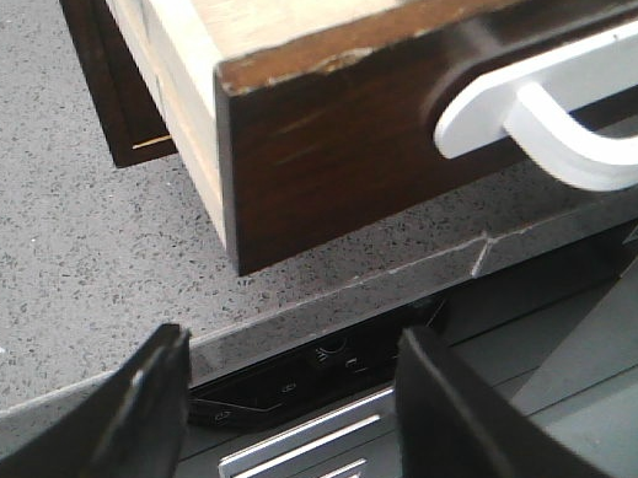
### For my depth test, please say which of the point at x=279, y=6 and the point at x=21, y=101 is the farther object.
point at x=21, y=101

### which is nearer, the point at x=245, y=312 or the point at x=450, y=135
point at x=450, y=135

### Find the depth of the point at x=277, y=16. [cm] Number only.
24.4

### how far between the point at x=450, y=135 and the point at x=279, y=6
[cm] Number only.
12.3

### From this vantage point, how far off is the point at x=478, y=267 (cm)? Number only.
33.3

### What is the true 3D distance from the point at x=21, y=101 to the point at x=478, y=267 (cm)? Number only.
28.4

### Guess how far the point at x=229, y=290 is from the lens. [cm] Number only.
29.7

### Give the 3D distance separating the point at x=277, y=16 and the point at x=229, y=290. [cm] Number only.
13.1

